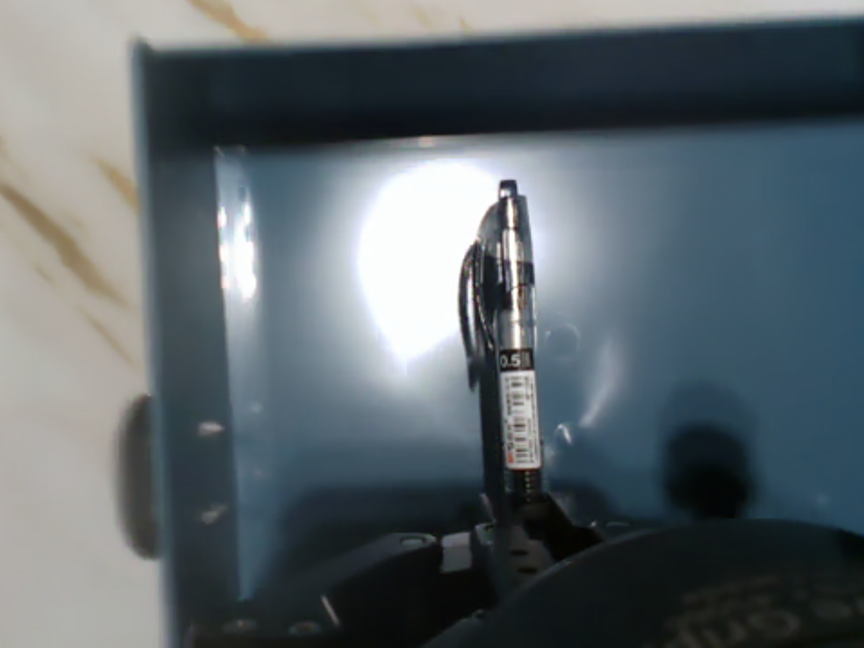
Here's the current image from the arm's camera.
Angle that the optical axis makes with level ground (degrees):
84
